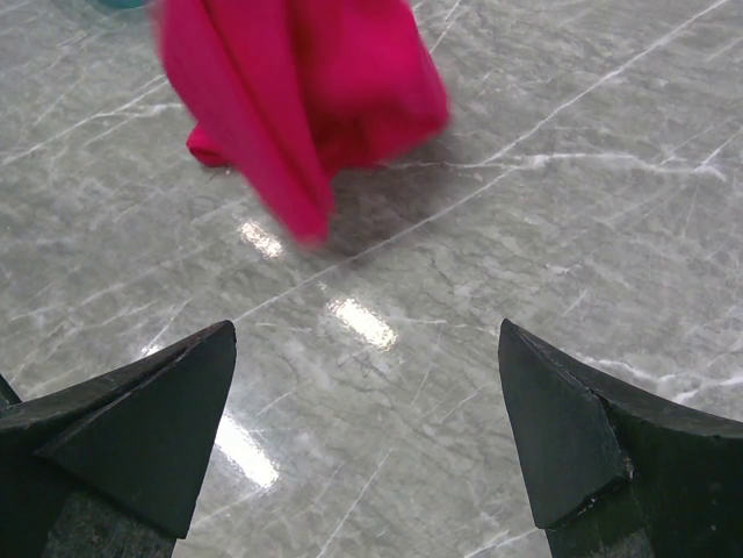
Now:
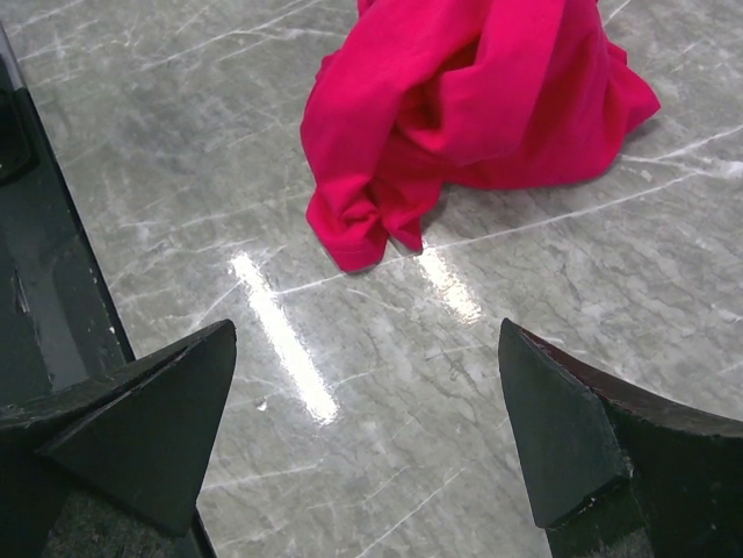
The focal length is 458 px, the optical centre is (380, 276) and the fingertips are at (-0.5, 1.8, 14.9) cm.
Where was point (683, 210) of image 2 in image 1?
[510, 198]
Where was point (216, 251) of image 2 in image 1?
[121, 320]
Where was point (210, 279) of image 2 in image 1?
[121, 347]
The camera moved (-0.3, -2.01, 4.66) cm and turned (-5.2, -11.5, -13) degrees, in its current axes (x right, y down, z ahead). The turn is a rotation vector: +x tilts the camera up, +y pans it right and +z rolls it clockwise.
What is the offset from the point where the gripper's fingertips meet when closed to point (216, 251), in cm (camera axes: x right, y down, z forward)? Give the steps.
In image 1: (121, 320)
Lens distortion: small
With the camera's turn undone = (121, 320) rotated by (5.2, 11.5, 13) degrees = (232, 232)
Disparity in y = 232 - 251 = -19 px
Pixels from centre = 232 - 276 = -44 px
Depth = (focal length * move down - pixels from centre * move ahead) / disparity = (458 * (-2.01) - (-44) * 4.66) / (-19) = (-920.58 - (-205.04)) / (-19) = -715.54 / (-19) = 37.7 cm
Right of the camera = (x - centre x) * depth / focal length = (216 - 380) * 37.7 / 458 = -13.5 cm
Down from the camera = (y - centre y) * depth / focal length = (251 - 276) * 37.7 / 458 = -2.1 cm
Offset = (right, down, depth) - fingertips = (-13.5, -2.1, 37.7) - (-0.5, 1.8, 14.9) = (-13.0, -3.9, 22.8) cm
Between the fingers? no
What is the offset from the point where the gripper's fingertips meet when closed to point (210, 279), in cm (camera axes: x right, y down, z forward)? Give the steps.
In image 1: (121, 347)
Lens distortion: small
With the camera's turn undone = (121, 347) rotated by (5.2, 11.5, 13) degrees = (228, 256)
Disparity in y = 256 - 279 = -23 px
Pixels from centre = 256 - 276 = -20 px
Depth = (focal length * move down - pixels from centre * move ahead) / disparity = (458 * (-2.01) - (-20) * 4.66) / (-23) = (-920.58 - (-93.2)) / (-23) = -827.38 / (-23) = 36.0 cm
Right of the camera = (x - centre x) * depth / focal length = (210 - 380) * 36.0 / 458 = -13.4 cm
Down from the camera = (y - centre y) * depth / focal length = (279 - 276) * 36.0 / 458 = 0.2 cm
Offset = (right, down, depth) - fingertips = (-13.4, 0.2, 36.0) - (-0.5, 1.8, 14.9) = (-12.9, -1.6, 21.1) cm
Between the fingers? no
